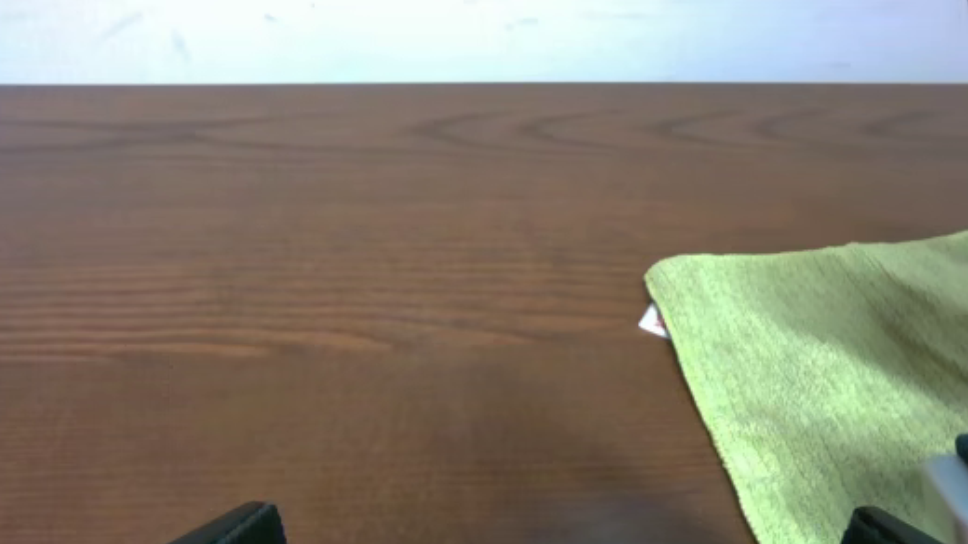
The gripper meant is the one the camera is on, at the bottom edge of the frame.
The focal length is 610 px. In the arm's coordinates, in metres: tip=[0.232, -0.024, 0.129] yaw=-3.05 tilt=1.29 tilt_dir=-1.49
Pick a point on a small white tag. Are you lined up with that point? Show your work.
Small white tag: pixel (650, 323)
Going straight down, the gripper lands: below the picture
Offset right in the picture ≈ 0.059 m
Offset up in the picture ≈ 0.205 m
Picture right, in the arm's axes = (cos(yaw), sin(yaw)) = (cos(-3.05), sin(-3.05)) = (-0.996, -0.091)
Picture up, in the arm's axes = (-sin(yaw), cos(yaw)) = (0.091, -0.996)
Move = offset right × picture right + offset up × picture up = 0.059 × (-0.996, -0.091) + 0.205 × (0.091, -0.996) = (-0.040, -0.210) m
New position = tip + move = (0.232, -0.024) + (-0.040, -0.210) = (0.192, -0.234) m
Distance to move = √((-0.040)² + (-0.210)²) = 0.214 m
Lined up (within 0.02 m)? 0.214 ≥ 0.02, so no
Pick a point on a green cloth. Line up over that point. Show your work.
Green cloth: pixel (857, 347)
Going straight down, the gripper lands: below the picture
Offset right in the picture ≈ 0.173 m
Offset up in the picture ≈ 0.191 m
Picture right, in the arm's axes = (cos(yaw), sin(yaw)) = (cos(-3.05), sin(-3.05)) = (-0.996, -0.091)
Picture up, in the arm's axes = (-sin(yaw), cos(yaw)) = (0.091, -0.996)
Move = offset right × picture right + offset up × picture up = 0.173 × (-0.996, -0.091) + 0.191 × (0.091, -0.996) = (-0.155, -0.206) m
New position = tip + move = (0.232, -0.024) + (-0.155, -0.206) = (0.077, -0.230) m
Distance to move = √((-0.155)² + (-0.206)²) = 0.258 m
Lined up to begin with (within 0.02 m)? 0.258 ≥ 0.02, so no
